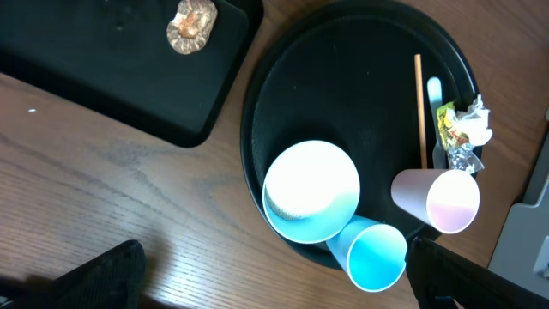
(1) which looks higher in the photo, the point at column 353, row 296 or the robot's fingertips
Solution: the robot's fingertips
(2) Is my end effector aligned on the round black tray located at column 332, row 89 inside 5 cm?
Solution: no
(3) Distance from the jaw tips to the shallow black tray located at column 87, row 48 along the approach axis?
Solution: 24.2 cm
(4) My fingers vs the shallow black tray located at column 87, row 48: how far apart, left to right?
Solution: left: 20.2 cm
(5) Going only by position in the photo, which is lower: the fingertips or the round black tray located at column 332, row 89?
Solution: the fingertips
